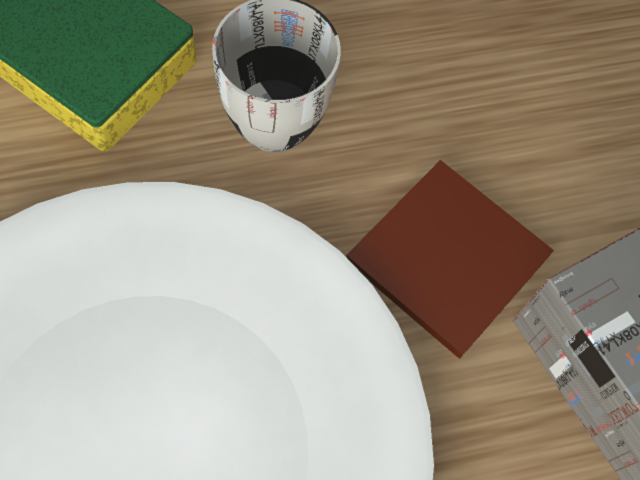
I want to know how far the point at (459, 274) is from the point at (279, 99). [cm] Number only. 12.7
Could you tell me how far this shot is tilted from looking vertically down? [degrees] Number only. 24
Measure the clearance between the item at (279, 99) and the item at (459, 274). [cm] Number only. 5.4
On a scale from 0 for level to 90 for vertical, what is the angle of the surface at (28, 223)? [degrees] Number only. 13
